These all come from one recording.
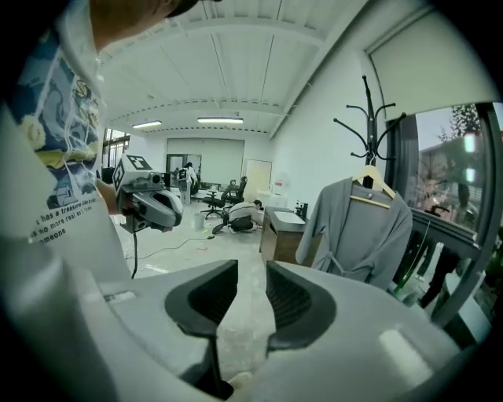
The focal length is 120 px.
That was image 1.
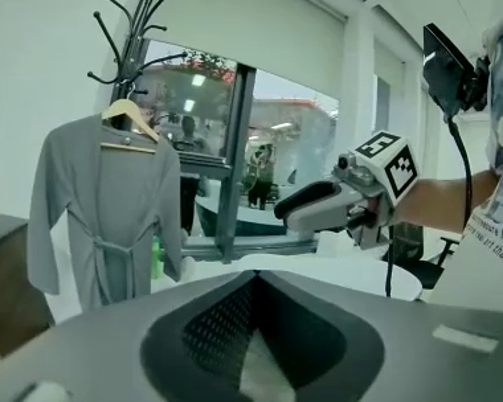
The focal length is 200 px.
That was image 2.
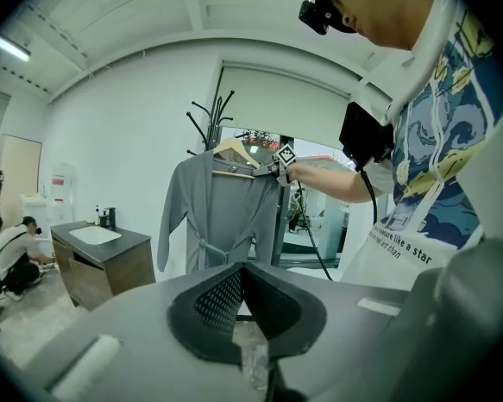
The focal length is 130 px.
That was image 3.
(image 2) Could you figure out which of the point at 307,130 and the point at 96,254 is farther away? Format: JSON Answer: {"estimate": "point at 307,130"}
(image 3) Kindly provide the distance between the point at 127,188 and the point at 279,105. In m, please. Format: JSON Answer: {"estimate_m": 1.57}
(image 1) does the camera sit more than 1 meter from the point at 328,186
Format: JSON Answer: {"estimate": false}
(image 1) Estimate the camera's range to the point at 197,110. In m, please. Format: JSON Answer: {"estimate_m": 2.40}
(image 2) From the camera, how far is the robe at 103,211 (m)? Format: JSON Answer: {"estimate_m": 0.57}
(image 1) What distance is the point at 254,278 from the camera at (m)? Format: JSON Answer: {"estimate_m": 1.26}
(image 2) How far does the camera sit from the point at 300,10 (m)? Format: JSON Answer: {"estimate_m": 1.09}
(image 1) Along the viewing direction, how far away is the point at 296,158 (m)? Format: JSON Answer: {"estimate_m": 2.00}
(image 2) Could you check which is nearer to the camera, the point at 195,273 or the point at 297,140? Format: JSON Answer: {"estimate": "point at 195,273"}
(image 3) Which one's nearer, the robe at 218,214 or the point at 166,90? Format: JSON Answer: {"estimate": "robe at 218,214"}
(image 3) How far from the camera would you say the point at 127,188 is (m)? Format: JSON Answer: {"estimate_m": 0.84}
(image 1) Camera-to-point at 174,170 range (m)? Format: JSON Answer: {"estimate_m": 4.43}
